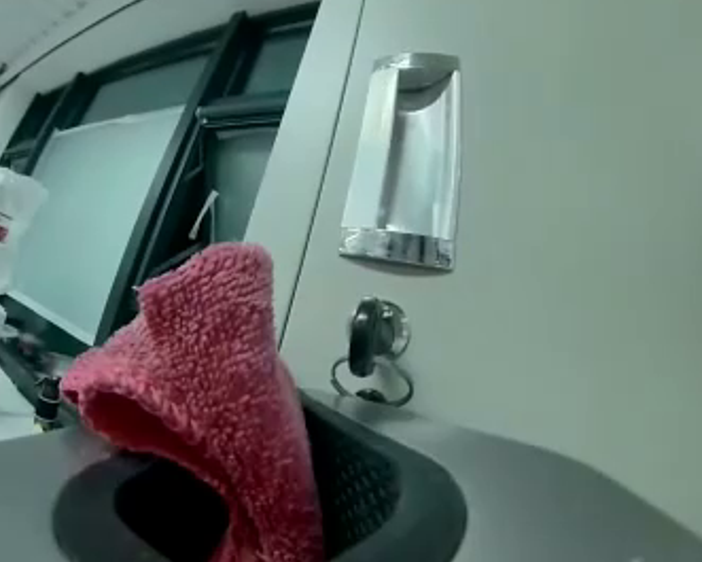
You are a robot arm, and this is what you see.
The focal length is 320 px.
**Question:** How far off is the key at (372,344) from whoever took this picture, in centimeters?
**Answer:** 10.0 cm

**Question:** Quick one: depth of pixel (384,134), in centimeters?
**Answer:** 13.1 cm

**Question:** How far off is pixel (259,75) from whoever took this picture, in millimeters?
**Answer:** 1395 mm

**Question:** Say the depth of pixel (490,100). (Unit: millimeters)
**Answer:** 125 mm

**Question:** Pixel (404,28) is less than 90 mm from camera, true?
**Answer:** no

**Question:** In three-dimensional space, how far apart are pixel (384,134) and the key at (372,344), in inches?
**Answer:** 3.5 in

